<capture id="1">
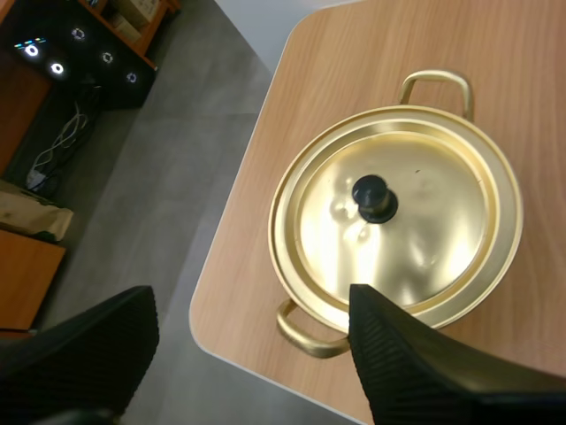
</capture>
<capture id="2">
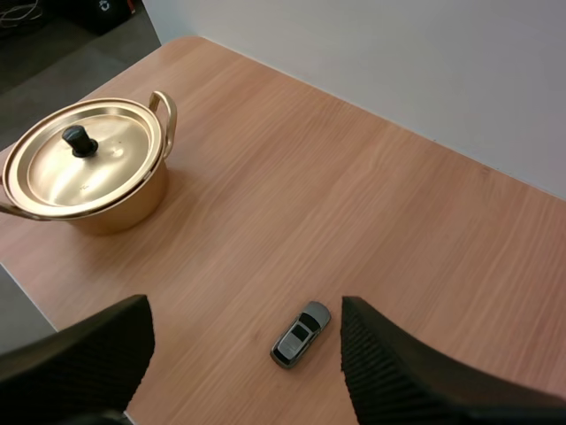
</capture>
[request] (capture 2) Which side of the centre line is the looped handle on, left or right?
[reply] left
